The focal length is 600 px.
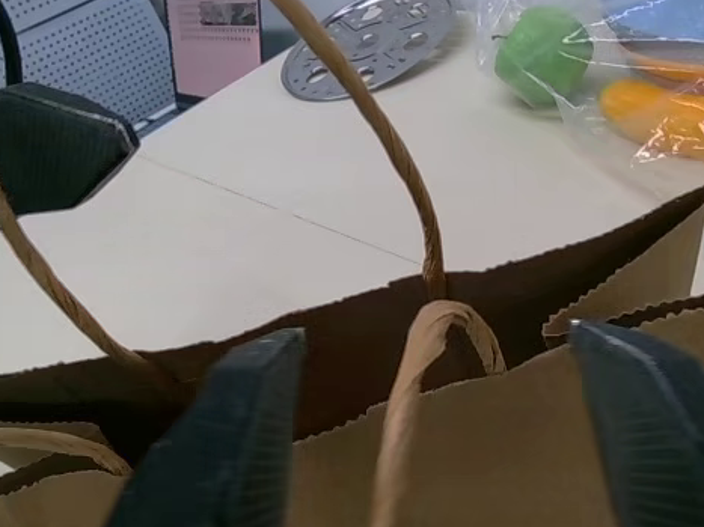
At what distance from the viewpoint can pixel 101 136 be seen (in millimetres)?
137

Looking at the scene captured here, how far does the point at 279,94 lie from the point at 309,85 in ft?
0.139

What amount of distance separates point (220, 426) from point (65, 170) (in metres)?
0.095

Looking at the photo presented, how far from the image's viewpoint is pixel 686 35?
1.181ft

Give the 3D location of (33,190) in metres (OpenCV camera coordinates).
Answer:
(-0.076, -0.017, 0.145)

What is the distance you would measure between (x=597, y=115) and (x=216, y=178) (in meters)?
0.346

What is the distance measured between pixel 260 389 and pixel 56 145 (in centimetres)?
9.3

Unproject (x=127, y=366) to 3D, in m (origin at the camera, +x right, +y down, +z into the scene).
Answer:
(-0.058, 0.027, 0.157)

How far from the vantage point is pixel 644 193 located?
0.372 metres

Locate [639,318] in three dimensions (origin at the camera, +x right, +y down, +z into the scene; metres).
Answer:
(0.053, 0.010, 0.106)

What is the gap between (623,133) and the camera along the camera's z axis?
408 millimetres

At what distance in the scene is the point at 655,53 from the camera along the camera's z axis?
37.5cm

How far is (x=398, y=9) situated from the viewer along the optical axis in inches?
27.58

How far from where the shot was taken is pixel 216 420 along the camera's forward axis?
0.072 meters

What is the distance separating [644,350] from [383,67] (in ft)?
1.908

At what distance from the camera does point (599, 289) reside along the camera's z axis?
0.113 metres

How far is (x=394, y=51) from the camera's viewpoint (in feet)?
2.078
